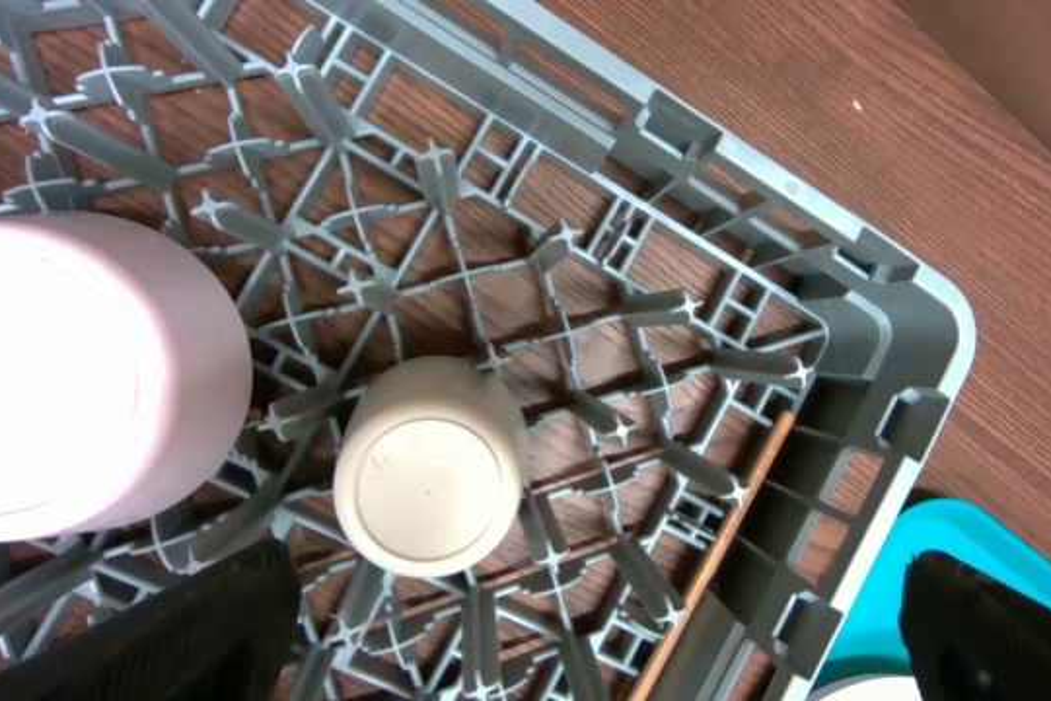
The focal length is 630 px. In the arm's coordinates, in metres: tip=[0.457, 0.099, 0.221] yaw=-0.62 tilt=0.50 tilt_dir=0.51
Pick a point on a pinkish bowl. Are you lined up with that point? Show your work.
Pinkish bowl: pixel (86, 370)
Going straight down, the gripper lands at: (522, 456)
Offset right in the picture ≈ -0.131 m
Offset up in the picture ≈ 0.025 m
Picture right, in the arm's axes = (cos(yaw), sin(yaw)) = (cos(-0.62), sin(-0.62)) = (0.814, -0.581)
Picture up, in the arm's axes = (-sin(yaw), cos(yaw)) = (0.581, 0.814)
Move = offset right · picture right + offset up · picture up = -0.131 · (0.814, -0.581) + 0.025 · (0.581, 0.814) = (-0.092, 0.096) m
New position = tip + move = (0.457, 0.099) + (-0.092, 0.096) = (0.365, 0.195) m
Length of the move = √((-0.092)² + 0.096²) = 0.133 m
Lined up (within 0.02 m)? 0.133 ≥ 0.02, so no
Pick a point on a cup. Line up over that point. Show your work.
Cup: pixel (427, 468)
Going straight down, the gripper lands at: (522, 456)
Offset right in the picture ≈ -0.029 m
Offset up in the picture ≈ -0.002 m
Picture right, in the arm's axes = (cos(yaw), sin(yaw)) = (cos(-0.62), sin(-0.62)) = (0.814, -0.581)
Picture up, in the arm's axes = (-sin(yaw), cos(yaw)) = (0.581, 0.814)
Move = offset right · picture right + offset up · picture up = -0.029 · (0.814, -0.581) + (-0.002) · (0.581, 0.814) = (-0.025, 0.015) m
New position = tip + move = (0.457, 0.099) + (-0.025, 0.015) = (0.432, 0.114) m
Length of the move = √((-0.025)² + 0.015²) = 0.029 m
Lined up to begin with (within 0.02 m)? 0.029 ≥ 0.02, so no
